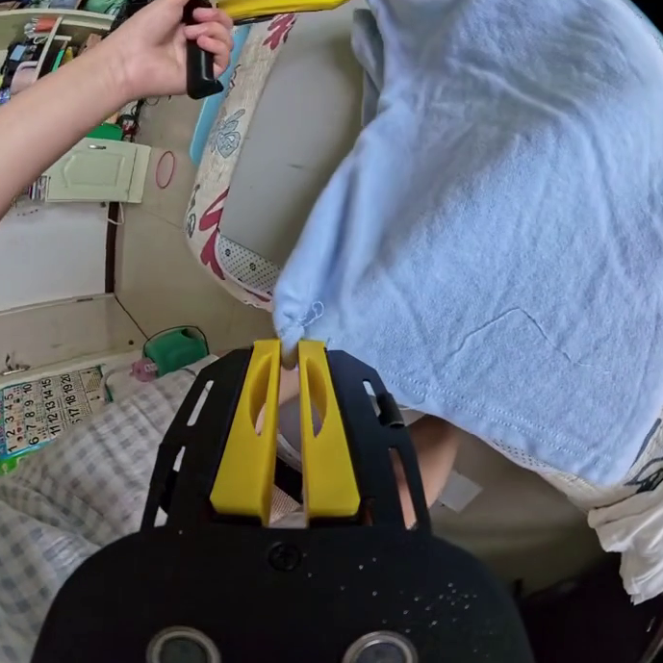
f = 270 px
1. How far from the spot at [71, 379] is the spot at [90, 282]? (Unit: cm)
146 cm.
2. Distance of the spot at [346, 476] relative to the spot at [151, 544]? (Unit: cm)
5 cm.
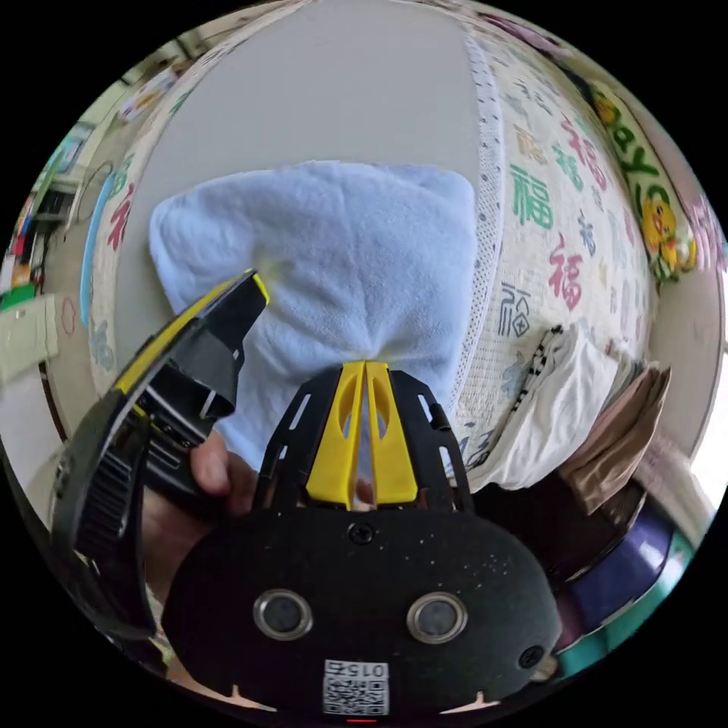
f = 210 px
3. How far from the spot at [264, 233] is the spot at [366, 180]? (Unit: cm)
7 cm.
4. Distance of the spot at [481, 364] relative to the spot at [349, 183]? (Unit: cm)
25 cm.
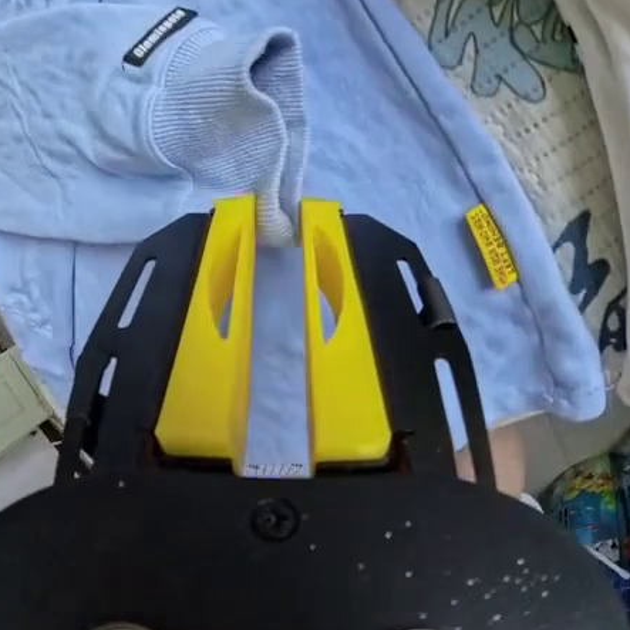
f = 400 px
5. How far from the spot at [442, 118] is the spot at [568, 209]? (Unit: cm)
9 cm.
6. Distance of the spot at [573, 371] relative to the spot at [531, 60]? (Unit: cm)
18 cm.
